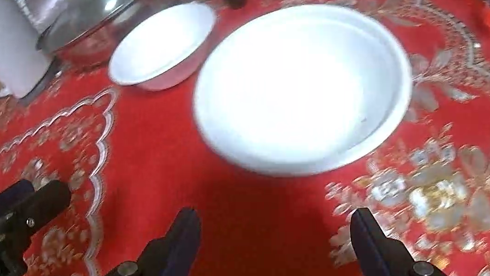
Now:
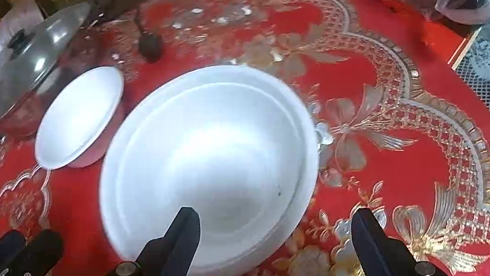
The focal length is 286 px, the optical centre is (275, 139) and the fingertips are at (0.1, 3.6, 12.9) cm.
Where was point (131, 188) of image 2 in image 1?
[227, 98]
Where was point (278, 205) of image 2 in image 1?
[362, 129]
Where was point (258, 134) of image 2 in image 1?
[349, 70]
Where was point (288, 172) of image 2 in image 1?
[378, 102]
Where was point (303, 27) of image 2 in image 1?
out of view
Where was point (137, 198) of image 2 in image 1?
[233, 109]
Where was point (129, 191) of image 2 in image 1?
[225, 100]
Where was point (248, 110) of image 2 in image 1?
[344, 47]
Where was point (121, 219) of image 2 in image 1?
[220, 122]
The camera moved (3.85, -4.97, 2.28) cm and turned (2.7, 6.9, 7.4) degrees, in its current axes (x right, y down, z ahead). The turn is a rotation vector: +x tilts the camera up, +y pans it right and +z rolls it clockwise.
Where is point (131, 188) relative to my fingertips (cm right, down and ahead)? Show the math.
Same point in image 1: (227, 98)
Lens distortion: too large to triangulate
Depth by eye ≈ 18.5 cm
Right of the camera ≈ -10.4 cm
Down from the camera ≈ 3.5 cm
From the fingertips = (right, down, depth) − fingertips = (-10.4, 3.5, 18.5) − (0.1, 3.6, 12.9) = (-10.5, -0.1, 5.6) cm
Between the fingers? no
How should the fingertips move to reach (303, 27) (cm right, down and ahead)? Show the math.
Same point in image 1: out of view, so can't triangulate
Depth by eye ≈ 30.0 cm
Right of the camera ≈ 3.2 cm
Down from the camera ≈ -12.4 cm
From the fingertips = (right, down, depth) − fingertips = (3.2, -12.4, 30.0) − (0.1, 3.6, 12.9) = (3.1, -16.0, 17.1) cm
Between the fingers? no
